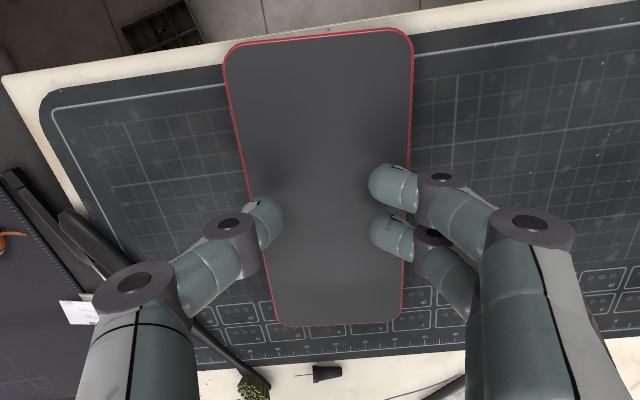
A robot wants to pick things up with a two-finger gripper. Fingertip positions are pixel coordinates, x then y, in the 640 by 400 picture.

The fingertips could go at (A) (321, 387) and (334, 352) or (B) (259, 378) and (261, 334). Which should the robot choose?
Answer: A

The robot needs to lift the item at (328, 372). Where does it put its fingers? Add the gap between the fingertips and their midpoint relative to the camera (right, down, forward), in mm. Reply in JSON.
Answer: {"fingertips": [[322, 384], [331, 354]], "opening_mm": 35, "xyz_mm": [5, 122, 211]}

